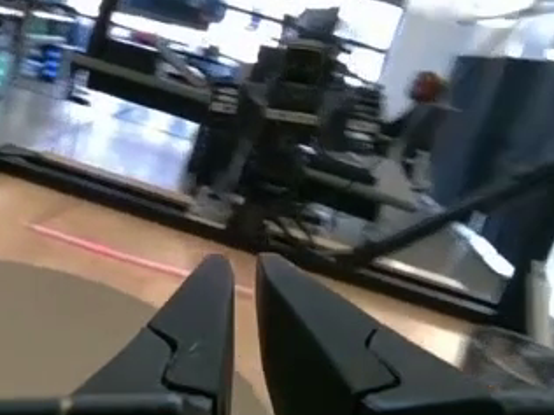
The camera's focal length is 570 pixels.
[request] Out of the surface at (139, 74) and the surface at (41, 11), which one is the farther away?
[reply] surface at (41, 11)
[request] Estimate, in the real 3D scene, the distance from the surface at (41, 11) to the surface at (551, 267). Answer in millimeters.
[reply] 4203
[request] Looking at this photo, is the surface at (195, 93) or the surface at (41, 177) farther from where the picture was taken?
[reply] surface at (195, 93)
